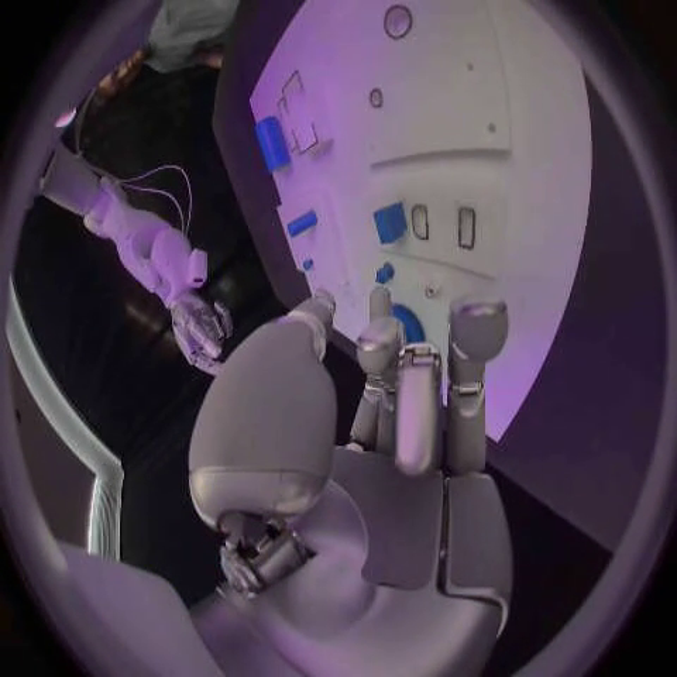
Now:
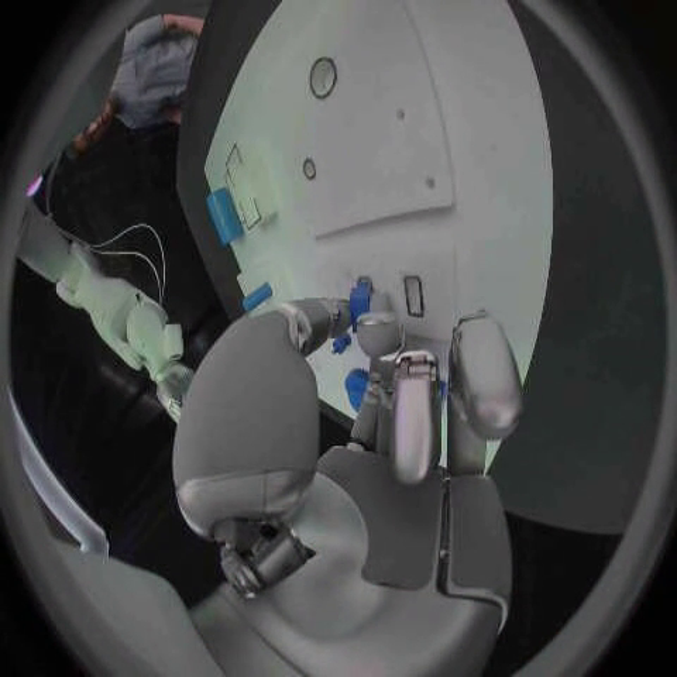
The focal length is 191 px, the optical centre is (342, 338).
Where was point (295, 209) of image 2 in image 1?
[354, 136]
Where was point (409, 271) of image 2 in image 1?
[465, 203]
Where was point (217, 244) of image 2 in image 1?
[259, 174]
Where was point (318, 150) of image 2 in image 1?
[386, 81]
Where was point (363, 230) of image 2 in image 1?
[423, 161]
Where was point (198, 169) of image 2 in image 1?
[242, 102]
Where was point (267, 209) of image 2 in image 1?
[323, 135]
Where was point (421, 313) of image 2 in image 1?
[471, 245]
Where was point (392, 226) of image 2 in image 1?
[452, 161]
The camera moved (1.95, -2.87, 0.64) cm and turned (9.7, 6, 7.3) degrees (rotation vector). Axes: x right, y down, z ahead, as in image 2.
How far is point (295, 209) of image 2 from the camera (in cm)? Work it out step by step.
In image 1: (354, 136)
Lens distortion: too large to triangulate
Depth ≈ 14.8 cm
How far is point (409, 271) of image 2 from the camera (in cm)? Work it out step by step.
In image 1: (465, 203)
Lens distortion: too large to triangulate
Depth ≈ 11.1 cm
